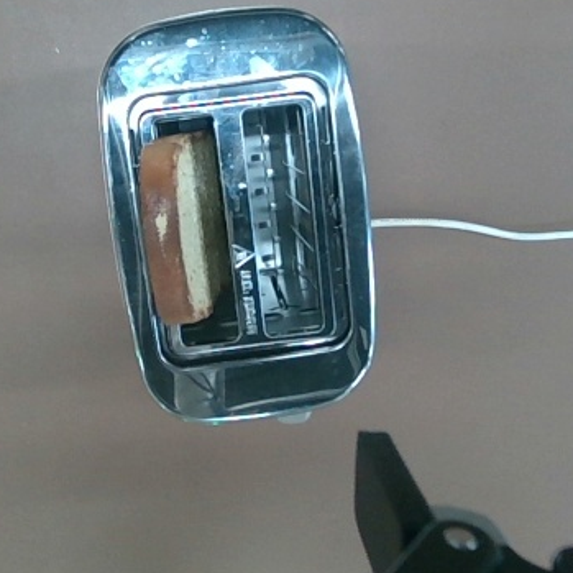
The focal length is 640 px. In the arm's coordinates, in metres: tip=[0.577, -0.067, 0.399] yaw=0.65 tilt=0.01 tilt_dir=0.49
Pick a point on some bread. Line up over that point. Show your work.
Bread: pixel (183, 207)
Spot straight below the gripper: (191, 287)
Gap right in the picture ≈ -0.004 m
Gap up in the picture ≈ 0.043 m
Picture right, in the arm's axes = (cos(yaw), sin(yaw)) = (cos(0.65), sin(0.65)) = (0.796, 0.605)
Picture up, in the arm's axes = (-sin(yaw), cos(yaw)) = (-0.605, 0.796)
Move = gap right × picture right + gap up × picture up = -0.004 × (0.796, 0.605) + 0.043 × (-0.605, 0.796) = (-0.029, 0.032) m
Goal = tip + move = (0.577, -0.067) + (-0.029, 0.032) = (0.548, -0.035) m
Length of the move = √((-0.029)² + 0.032²) = 0.043 m
Lined up to begin with (within 0.02 m)? 0.043 ≥ 0.02, so no
